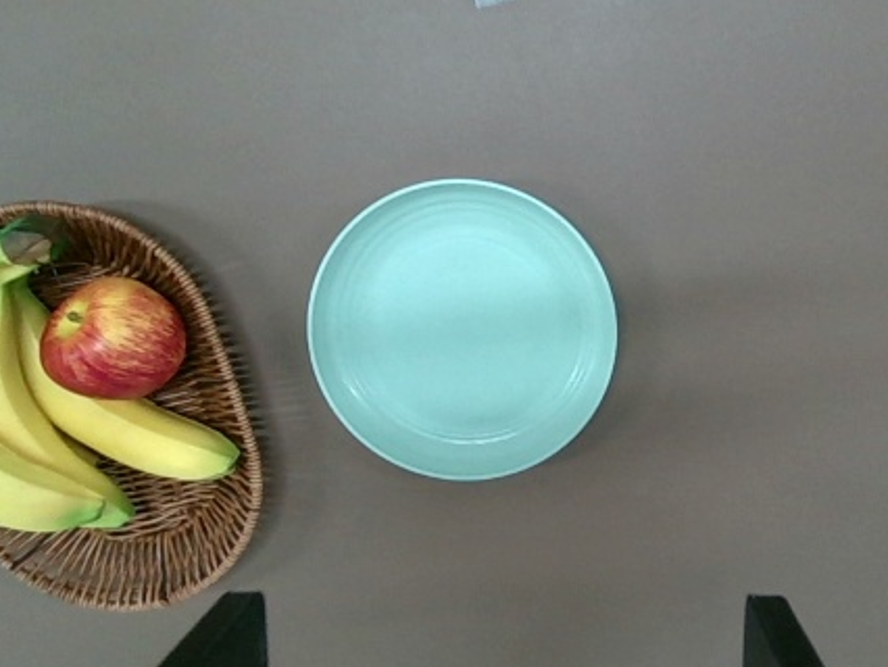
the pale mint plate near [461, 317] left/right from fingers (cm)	left 5.5
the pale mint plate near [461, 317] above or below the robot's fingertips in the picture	above
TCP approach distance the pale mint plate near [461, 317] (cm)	37.4
